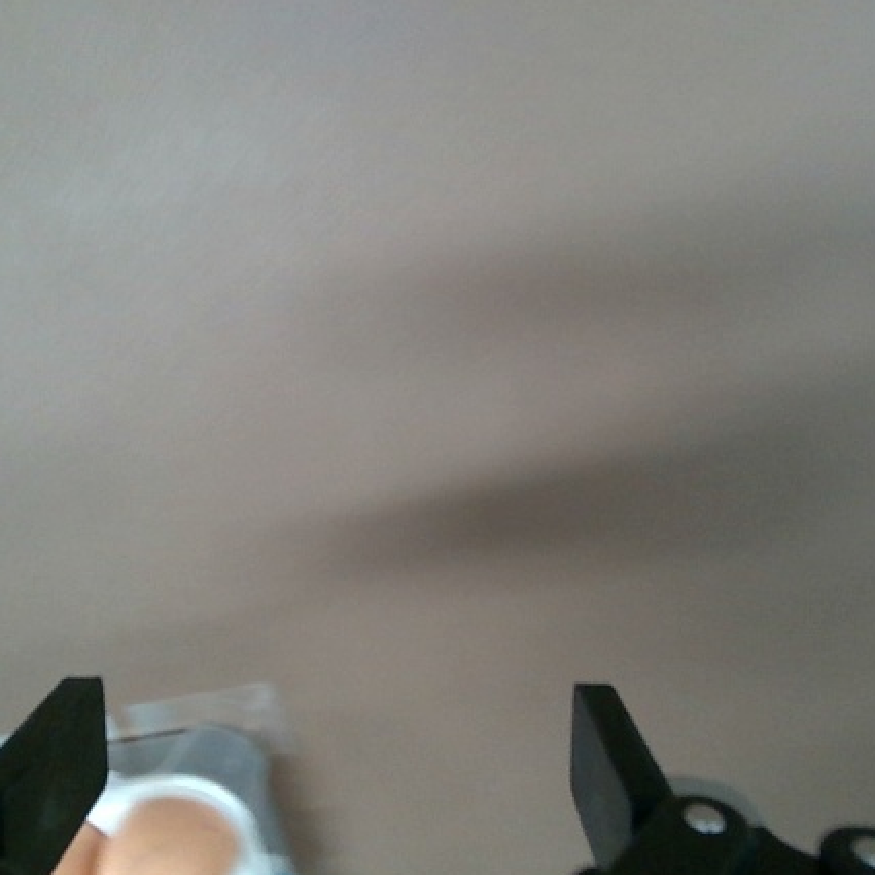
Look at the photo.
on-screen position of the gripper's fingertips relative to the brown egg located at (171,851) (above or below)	above
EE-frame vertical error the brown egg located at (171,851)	9 centimetres down
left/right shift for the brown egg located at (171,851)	6 centimetres to the left
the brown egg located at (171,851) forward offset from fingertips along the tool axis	8 centimetres
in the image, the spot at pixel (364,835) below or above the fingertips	below
